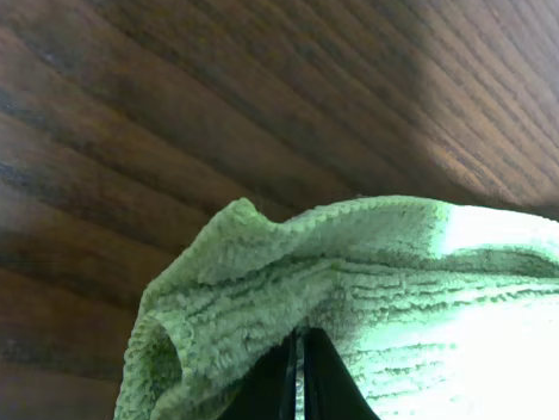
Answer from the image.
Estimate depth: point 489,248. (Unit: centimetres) ~11.7 centimetres
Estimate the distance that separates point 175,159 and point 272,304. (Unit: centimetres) ~3.6 centimetres
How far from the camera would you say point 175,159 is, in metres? ~0.076 metres
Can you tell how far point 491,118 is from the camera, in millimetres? ~120 millimetres
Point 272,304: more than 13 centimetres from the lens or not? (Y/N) N
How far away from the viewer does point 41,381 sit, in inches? ~2.9 inches
